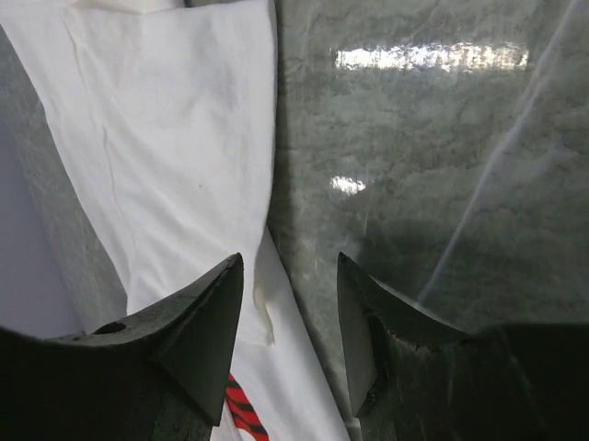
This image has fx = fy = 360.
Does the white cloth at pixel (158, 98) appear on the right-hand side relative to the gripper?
No
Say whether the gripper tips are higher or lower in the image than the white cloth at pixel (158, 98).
Lower
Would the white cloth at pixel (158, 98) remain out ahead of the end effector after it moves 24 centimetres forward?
No
